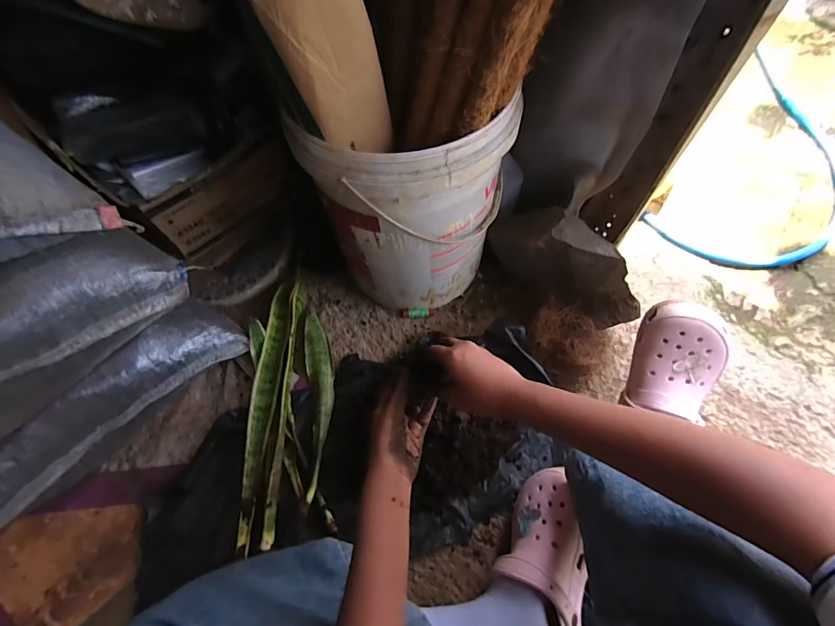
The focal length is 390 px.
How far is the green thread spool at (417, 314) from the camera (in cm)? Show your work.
Edge pixels: (401, 314), (433, 313)
Actual span ≈ 5.9 cm
Span in pixels = sqrt((433 - 401)^2 + (314 - 313)^2) = 32 px
Distance = focal length * actual span / span in pixels = 390 * 5.9 / 32 = 71.9 cm
